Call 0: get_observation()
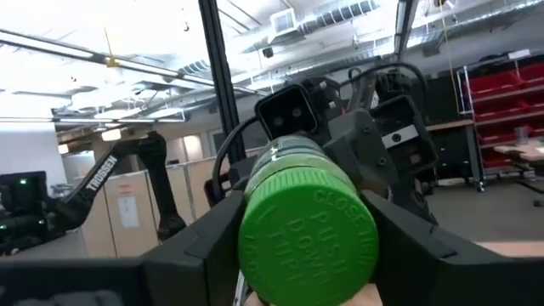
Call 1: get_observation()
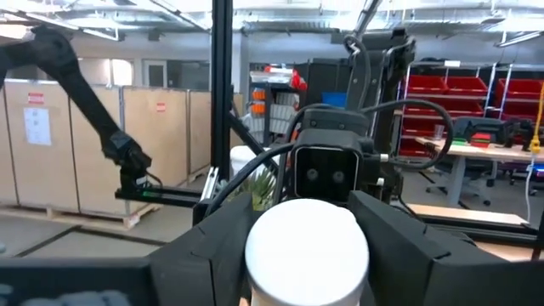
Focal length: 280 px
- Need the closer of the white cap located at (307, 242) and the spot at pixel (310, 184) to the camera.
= white cap located at (307, 242)
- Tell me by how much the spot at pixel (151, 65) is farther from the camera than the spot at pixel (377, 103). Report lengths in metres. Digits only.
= 4.23
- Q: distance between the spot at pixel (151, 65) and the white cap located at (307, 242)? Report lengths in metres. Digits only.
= 5.17
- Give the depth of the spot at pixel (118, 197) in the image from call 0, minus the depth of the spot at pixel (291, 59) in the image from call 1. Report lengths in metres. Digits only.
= -2.35
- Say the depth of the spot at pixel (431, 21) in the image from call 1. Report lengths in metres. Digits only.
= 4.06
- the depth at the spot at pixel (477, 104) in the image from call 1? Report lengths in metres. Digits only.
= 3.86
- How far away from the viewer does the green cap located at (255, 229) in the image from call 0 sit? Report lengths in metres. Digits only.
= 0.08
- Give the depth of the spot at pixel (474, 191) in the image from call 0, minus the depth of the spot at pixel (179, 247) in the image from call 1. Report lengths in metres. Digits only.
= 3.46
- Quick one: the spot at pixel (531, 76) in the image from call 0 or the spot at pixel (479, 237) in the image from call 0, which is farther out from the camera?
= spot at pixel (531, 76) in the image from call 0
